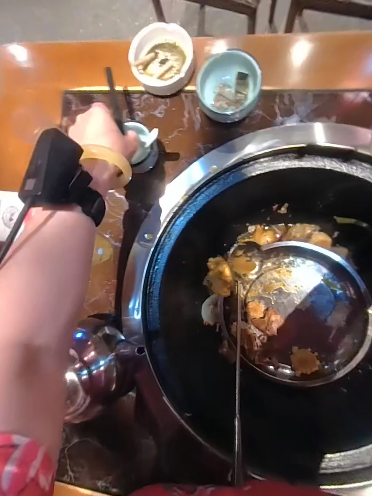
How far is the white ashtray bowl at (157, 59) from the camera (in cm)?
42.5
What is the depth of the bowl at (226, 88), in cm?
39.6
